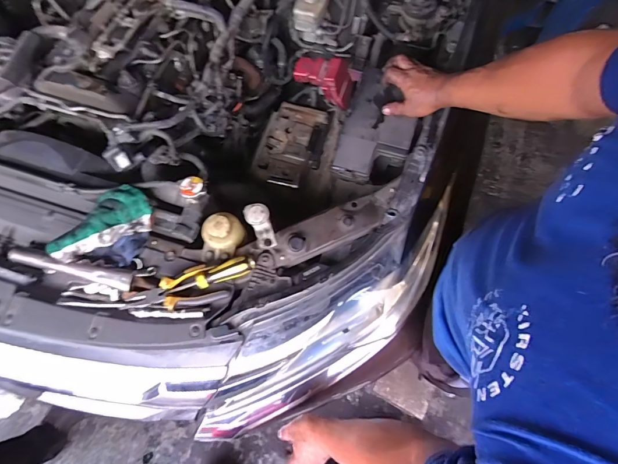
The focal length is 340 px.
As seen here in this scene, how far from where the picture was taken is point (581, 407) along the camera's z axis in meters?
0.181

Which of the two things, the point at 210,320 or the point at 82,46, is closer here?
the point at 210,320

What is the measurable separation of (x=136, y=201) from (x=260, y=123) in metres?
0.491

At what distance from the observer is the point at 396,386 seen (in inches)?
50.45

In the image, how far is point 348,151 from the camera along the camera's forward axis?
0.690 metres

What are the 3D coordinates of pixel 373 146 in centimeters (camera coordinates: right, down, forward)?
(12.6, -16.8, 66.9)

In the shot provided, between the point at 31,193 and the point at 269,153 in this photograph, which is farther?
the point at 269,153

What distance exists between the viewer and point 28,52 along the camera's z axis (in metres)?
0.747

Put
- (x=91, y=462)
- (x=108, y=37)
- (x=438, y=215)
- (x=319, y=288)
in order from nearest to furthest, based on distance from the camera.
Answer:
(x=319, y=288) → (x=438, y=215) → (x=108, y=37) → (x=91, y=462)

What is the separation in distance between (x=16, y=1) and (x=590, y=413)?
1.639 m

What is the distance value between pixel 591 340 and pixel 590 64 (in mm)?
321

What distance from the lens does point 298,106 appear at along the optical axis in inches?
38.03

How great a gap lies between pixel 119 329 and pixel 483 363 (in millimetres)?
594

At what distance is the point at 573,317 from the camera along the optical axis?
0.685 feet

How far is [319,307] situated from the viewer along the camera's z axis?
59.9cm

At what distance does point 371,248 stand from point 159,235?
40.7 centimetres

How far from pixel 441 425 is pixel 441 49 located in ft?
4.856

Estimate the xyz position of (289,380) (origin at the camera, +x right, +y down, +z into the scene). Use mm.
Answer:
(-40, 298, 685)

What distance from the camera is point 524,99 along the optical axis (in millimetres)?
465

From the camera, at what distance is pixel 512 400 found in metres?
0.219

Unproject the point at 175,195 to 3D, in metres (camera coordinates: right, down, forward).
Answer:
(-0.262, -0.071, 0.668)

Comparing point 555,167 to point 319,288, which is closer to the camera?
point 319,288

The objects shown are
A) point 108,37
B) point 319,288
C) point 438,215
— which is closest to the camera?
point 319,288
